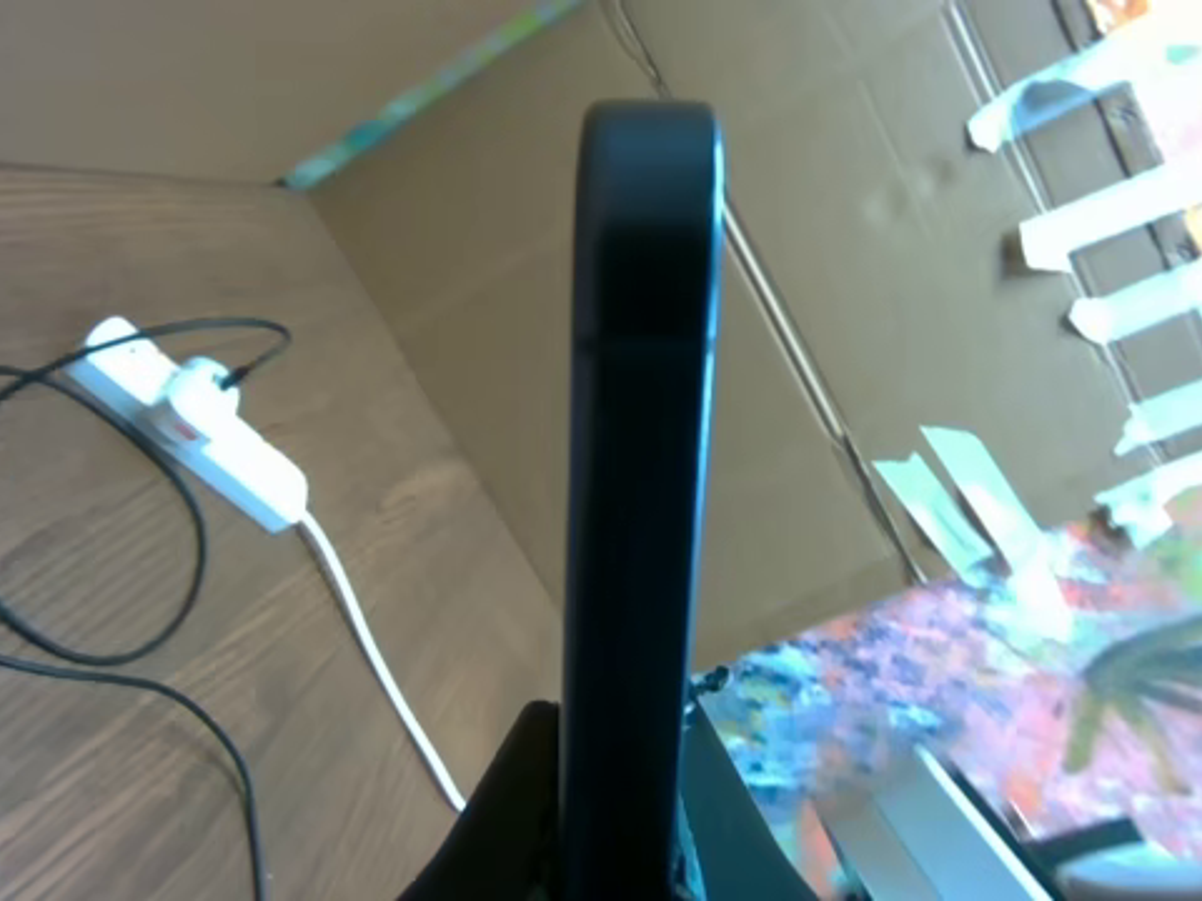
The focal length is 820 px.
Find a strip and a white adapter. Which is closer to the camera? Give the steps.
Strip: pixel (957, 539), depth: about 100.7 cm
White adapter: pixel (161, 396), depth: about 58.1 cm
Compare the depths: 58.1 < 100.7
Answer: white adapter
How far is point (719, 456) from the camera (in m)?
1.028
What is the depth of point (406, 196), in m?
1.006
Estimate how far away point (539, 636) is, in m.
1.020
